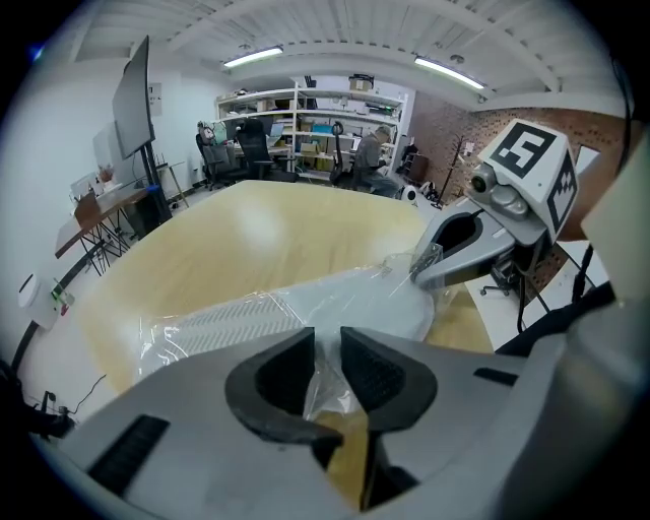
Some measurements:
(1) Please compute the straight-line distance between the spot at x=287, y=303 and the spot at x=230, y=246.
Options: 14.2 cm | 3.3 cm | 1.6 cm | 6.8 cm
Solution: 14.2 cm
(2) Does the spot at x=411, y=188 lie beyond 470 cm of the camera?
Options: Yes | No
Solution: No
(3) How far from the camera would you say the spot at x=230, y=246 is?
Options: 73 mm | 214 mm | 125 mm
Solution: 214 mm
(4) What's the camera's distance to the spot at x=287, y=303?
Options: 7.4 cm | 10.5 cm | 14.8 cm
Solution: 14.8 cm
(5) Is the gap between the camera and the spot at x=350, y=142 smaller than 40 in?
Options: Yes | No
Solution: No
